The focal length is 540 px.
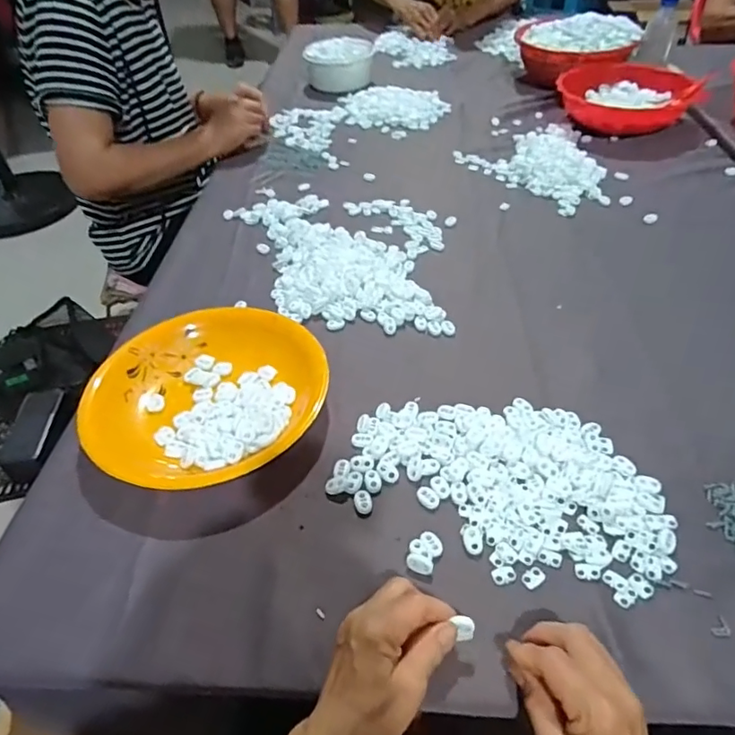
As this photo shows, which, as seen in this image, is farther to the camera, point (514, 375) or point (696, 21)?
point (696, 21)

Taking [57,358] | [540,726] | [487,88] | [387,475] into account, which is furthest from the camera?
[487,88]

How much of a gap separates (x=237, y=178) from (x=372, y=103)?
407 mm

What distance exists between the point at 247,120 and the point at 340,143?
0.602 ft

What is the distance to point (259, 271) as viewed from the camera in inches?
30.37

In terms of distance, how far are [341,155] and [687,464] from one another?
816 mm

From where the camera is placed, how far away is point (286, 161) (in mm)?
1033

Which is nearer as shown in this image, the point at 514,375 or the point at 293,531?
the point at 293,531

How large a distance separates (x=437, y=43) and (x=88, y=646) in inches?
65.30

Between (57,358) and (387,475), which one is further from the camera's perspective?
(57,358)

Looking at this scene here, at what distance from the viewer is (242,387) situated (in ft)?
1.913

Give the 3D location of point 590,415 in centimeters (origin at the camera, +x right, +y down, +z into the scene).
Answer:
(22.4, 4.8, 54.1)

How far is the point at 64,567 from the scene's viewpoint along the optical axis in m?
0.458

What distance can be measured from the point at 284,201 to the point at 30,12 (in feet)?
1.545

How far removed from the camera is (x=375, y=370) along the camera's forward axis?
24.14 inches

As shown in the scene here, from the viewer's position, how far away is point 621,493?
1.538 feet

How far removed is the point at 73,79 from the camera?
0.891 metres

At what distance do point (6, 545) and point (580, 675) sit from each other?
1.542 feet

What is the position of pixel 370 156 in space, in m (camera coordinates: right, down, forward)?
(0.006, -0.404, 1.029)

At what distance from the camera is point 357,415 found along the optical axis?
0.561 m

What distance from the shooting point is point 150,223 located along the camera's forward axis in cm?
108.8

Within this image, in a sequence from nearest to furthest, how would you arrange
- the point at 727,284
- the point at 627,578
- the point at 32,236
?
the point at 627,578
the point at 727,284
the point at 32,236

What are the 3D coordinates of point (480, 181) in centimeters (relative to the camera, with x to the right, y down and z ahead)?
(19.7, -32.3, 93.5)
